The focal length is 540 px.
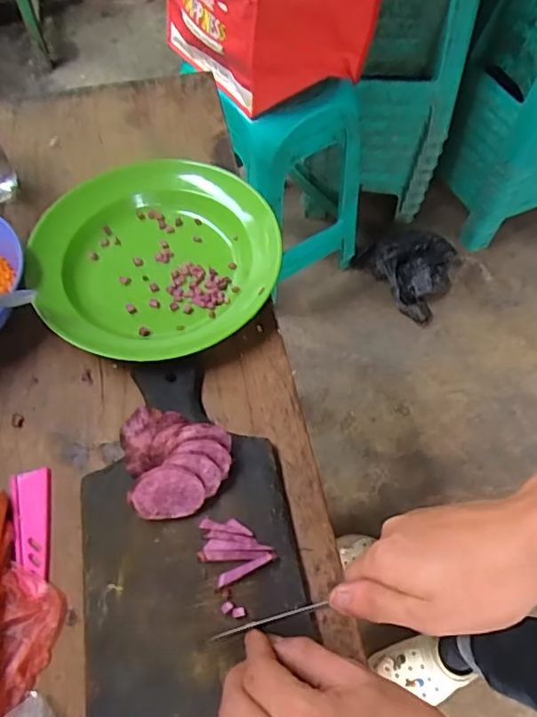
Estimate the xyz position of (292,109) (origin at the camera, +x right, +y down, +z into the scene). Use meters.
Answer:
(0.051, -0.523, 1.133)

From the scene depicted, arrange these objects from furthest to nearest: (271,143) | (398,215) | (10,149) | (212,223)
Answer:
(398,215) > (271,143) > (10,149) > (212,223)

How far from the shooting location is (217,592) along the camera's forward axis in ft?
1.15

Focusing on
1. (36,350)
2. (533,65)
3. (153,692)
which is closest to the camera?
(153,692)

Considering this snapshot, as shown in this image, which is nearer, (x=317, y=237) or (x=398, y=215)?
(x=317, y=237)

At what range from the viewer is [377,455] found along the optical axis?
1.31m

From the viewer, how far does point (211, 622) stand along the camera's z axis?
344mm

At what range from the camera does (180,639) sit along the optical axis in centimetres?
33.9

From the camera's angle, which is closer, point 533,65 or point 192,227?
point 192,227

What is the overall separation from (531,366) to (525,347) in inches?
2.99

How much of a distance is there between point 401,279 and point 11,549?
1422mm

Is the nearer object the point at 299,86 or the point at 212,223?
the point at 212,223

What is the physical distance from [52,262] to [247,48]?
2.393 ft

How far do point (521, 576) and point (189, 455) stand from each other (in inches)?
8.31

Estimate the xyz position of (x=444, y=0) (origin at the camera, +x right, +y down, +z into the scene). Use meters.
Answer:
(0.410, -0.831, 1.250)

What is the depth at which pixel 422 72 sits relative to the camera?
1.39 m

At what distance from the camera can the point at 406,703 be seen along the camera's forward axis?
0.881 ft

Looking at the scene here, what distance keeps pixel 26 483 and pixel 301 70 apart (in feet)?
3.34

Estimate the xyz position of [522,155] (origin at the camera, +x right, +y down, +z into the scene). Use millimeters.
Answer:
(668, -535, 1418)

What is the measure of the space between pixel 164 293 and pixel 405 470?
95.3 centimetres

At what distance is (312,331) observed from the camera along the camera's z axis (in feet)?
5.12

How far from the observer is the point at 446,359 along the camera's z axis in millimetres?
1487

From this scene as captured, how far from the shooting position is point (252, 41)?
97.7 cm
